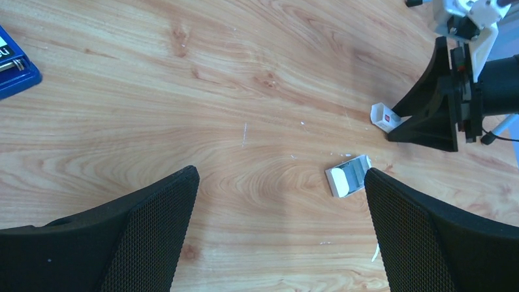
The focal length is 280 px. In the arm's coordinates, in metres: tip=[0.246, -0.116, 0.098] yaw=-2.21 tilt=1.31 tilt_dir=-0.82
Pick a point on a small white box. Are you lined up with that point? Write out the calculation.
Small white box: at (385, 119)
Going straight down, the gripper lands at: (214, 197)
Error right in the picture ≈ 0.207 m
Error up in the picture ≈ 0.119 m
Picture right, in the arm's axes = (cos(yaw), sin(yaw)) = (cos(-2.21), sin(-2.21)) = (-0.597, -0.803)
Picture up, in the arm's axes = (-sin(yaw), cos(yaw)) = (0.803, -0.597)
Move = error right × picture right + error up × picture up = 0.207 × (-0.597, -0.803) + 0.119 × (0.803, -0.597) = (-0.028, -0.237) m
Goal = tip + move = (0.246, -0.116) + (-0.028, -0.237) = (0.218, -0.353) m
Length of the move = √((-0.028)² + (-0.237)²) = 0.239 m
Lined up (within 0.02 m)? 0.239 ≥ 0.02, so no
